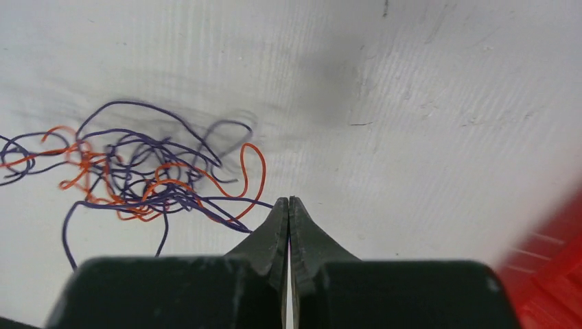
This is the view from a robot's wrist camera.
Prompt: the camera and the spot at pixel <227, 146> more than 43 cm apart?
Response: no

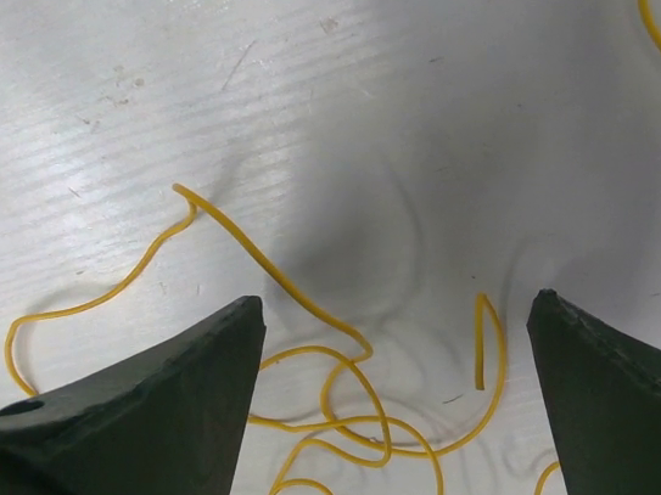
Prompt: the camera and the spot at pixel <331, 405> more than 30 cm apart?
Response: no

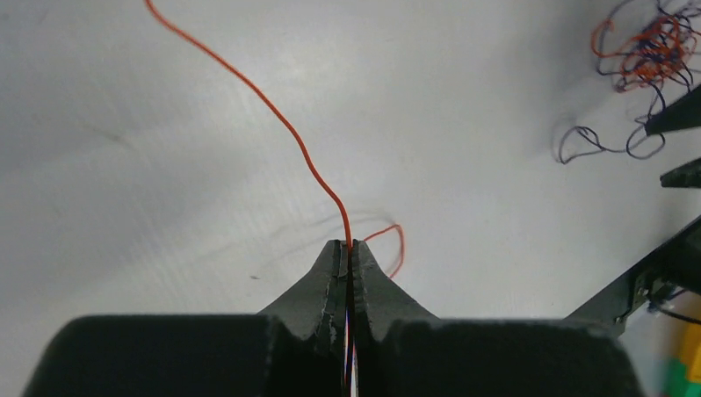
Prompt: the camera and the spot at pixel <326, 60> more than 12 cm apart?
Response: yes

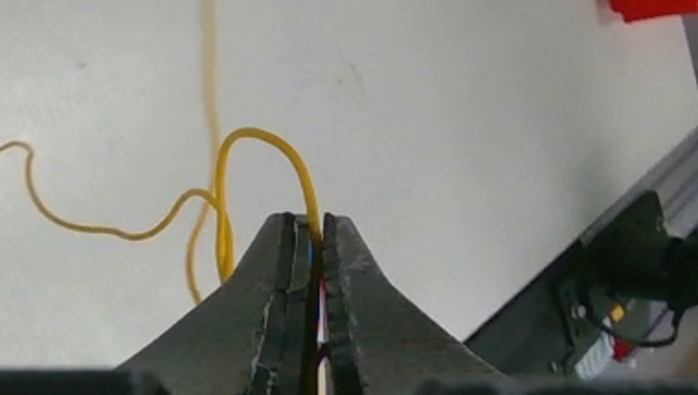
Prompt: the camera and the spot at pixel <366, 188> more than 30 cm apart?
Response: yes

